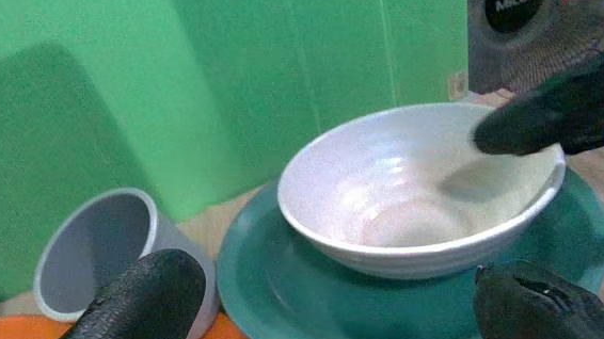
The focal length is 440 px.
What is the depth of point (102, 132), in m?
0.348
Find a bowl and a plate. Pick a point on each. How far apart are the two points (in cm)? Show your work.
Bowl: at (394, 192), depth ~ 30.2 cm
Plate: at (334, 321), depth ~ 25.1 cm
Difference in the image plane ~ 9.1 cm
Depth difference = 30.2 - 25.1 = 5.1 cm
Distance = sqrt(difference in the image plane**2 + depth difference**2) = sqrt(9.1**2 + 5.1**2) = 10.4 cm
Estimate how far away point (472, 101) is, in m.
0.424
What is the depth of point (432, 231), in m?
0.276
